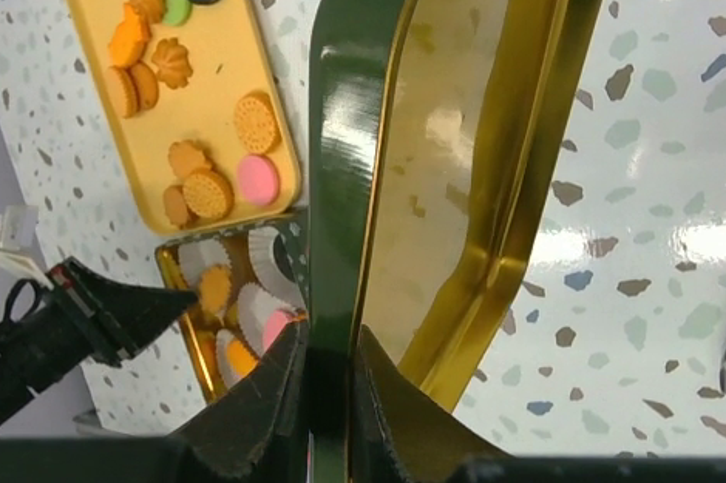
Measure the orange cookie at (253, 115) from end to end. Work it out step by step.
True size ≈ 4.6 cm
Edges: (247, 96), (265, 152)
Size in pixels = √((265 - 247)² + (152 - 96)²) = 59 px
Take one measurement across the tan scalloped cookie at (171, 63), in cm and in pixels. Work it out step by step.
True size ≈ 4.2 cm
Edges: (165, 38), (178, 88)
Size in pixels = √((178 - 165)² + (88 - 38)²) = 52 px
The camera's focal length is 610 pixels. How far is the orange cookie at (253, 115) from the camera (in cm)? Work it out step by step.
Distance = focal length × true size / size in pixels = 610 × 4.6 / 59 = 47.6 cm
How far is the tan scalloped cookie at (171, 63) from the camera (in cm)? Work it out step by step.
Distance = focal length × true size / size in pixels = 610 × 4.2 / 52 = 49.3 cm
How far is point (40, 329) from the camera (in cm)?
48.3
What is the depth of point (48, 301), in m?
0.49
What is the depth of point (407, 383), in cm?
10.2
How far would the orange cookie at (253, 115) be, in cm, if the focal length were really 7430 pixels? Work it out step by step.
Distance = focal length × true size / size in pixels = 7430 × 4.6 / 59 = 579.3 cm
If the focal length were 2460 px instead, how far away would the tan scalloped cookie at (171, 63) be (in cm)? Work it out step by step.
Distance = focal length × true size / size in pixels = 2460 × 4.2 / 52 = 198.7 cm
